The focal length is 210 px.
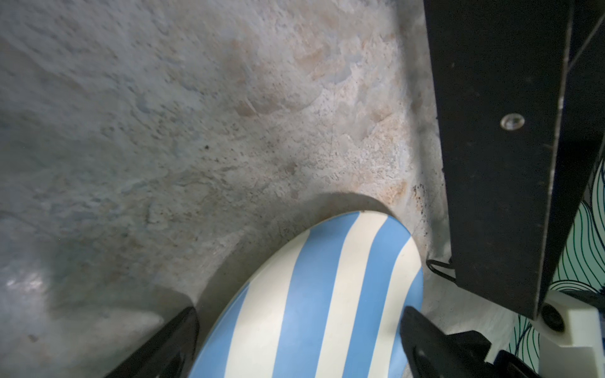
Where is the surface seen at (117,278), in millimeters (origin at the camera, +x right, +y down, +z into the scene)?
(-67, 29, 79)

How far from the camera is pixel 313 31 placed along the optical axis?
4.12 inches

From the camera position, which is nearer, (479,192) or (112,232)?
(112,232)

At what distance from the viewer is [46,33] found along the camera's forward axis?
6.0 centimetres

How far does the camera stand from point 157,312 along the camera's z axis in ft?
0.288

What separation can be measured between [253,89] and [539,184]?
15.3 centimetres

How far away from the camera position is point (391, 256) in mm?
166

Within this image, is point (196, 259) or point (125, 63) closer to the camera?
point (125, 63)

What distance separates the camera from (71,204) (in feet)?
0.225

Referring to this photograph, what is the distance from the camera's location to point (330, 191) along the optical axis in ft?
0.419

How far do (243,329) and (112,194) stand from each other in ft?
0.262

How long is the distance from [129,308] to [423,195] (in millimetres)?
209

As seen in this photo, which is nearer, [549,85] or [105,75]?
[105,75]

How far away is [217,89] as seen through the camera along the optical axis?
86 mm

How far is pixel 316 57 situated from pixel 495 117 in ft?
0.322

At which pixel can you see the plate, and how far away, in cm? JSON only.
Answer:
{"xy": [320, 294], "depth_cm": 13.1}

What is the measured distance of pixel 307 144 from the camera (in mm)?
114

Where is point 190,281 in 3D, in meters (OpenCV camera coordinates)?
(-0.048, 0.036, 0.093)
